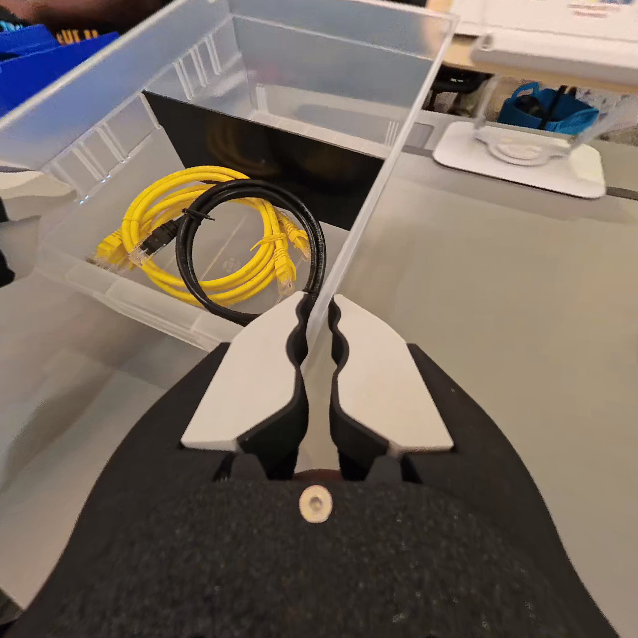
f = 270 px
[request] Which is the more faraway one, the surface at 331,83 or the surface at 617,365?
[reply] The surface at 331,83, by depth.
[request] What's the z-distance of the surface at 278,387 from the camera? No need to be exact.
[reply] Its depth is about 8cm.
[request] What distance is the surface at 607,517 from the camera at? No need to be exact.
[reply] Around 16cm.
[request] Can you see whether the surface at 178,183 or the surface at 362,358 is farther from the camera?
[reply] My answer is the surface at 178,183.
